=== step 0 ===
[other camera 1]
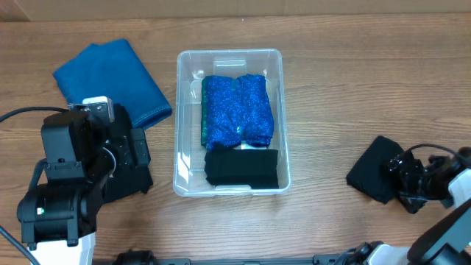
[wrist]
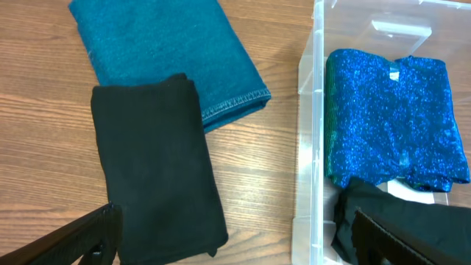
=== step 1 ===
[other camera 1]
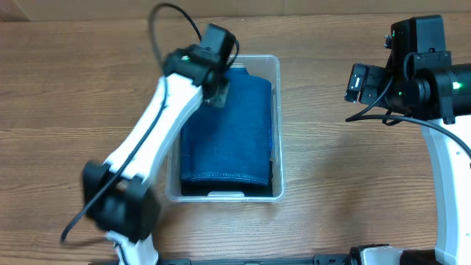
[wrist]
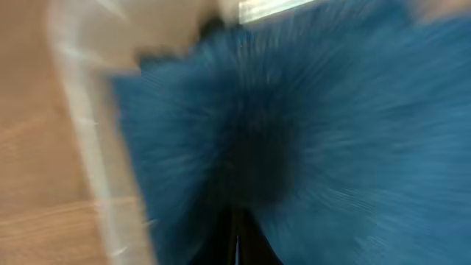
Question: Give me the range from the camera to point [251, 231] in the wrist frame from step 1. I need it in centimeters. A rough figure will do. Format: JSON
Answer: {"result_cm": 7}

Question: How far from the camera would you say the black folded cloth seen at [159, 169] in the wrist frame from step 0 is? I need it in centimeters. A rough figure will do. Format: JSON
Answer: {"result_cm": 30}

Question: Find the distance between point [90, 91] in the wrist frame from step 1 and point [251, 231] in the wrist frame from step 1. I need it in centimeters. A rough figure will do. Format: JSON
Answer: {"result_cm": 13}

